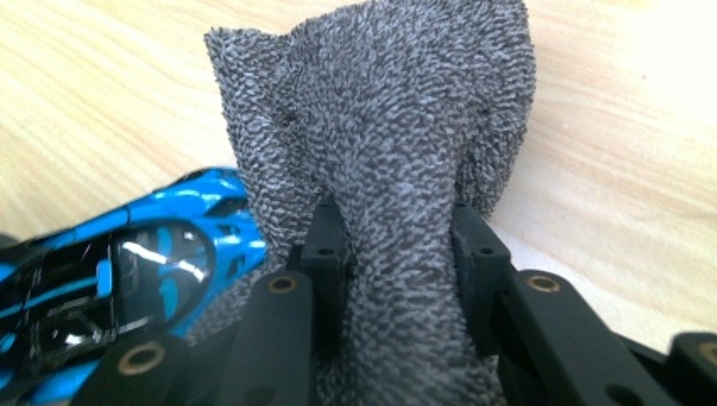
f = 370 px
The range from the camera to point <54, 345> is 116 millimeters.
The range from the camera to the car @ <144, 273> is 125 millimeters.
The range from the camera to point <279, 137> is 94 millimeters.
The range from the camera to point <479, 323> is 70 millimeters.
